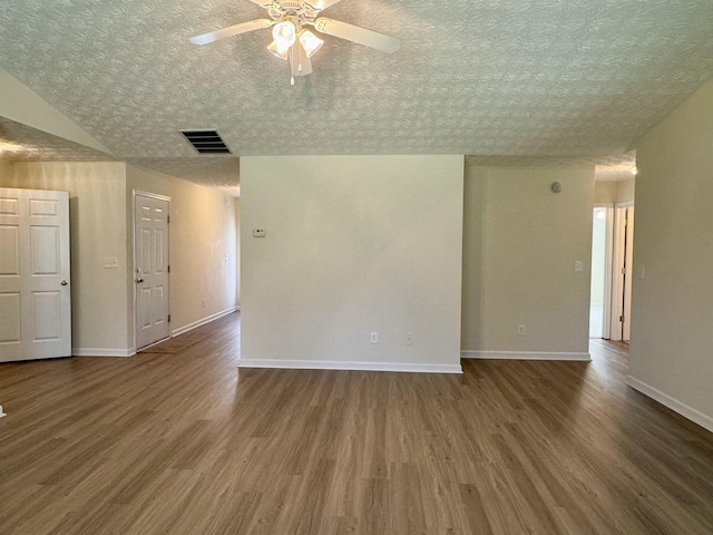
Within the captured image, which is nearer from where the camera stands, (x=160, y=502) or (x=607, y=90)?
(x=160, y=502)

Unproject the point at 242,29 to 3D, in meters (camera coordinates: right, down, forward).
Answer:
(-0.63, -1.31, 2.02)

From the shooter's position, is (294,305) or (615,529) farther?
(294,305)

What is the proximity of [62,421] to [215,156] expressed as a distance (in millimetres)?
2876

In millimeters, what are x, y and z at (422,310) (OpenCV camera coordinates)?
(733, 474, 4055)

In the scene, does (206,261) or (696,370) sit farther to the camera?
(206,261)

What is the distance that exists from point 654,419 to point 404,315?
2.26 meters

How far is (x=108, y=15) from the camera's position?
96.0 inches

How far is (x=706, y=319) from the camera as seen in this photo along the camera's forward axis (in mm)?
2801

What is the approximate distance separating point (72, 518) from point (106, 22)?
299cm

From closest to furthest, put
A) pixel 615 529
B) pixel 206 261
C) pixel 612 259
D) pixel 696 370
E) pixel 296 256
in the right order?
pixel 615 529 → pixel 696 370 → pixel 296 256 → pixel 612 259 → pixel 206 261

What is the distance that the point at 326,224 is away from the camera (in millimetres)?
4066

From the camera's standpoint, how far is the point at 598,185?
5.44 meters

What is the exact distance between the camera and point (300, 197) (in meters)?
4.07

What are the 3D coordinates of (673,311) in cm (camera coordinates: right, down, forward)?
(271, 38, 313)

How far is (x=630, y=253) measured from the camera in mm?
5309

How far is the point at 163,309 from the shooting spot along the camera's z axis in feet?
17.3

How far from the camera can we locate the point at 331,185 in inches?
159

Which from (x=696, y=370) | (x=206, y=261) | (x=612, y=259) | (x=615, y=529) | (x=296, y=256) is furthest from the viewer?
(x=206, y=261)

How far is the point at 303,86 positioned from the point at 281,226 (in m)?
1.52

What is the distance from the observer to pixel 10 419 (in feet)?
9.19

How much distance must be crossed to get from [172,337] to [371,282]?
11.0ft

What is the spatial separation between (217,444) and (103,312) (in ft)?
9.91
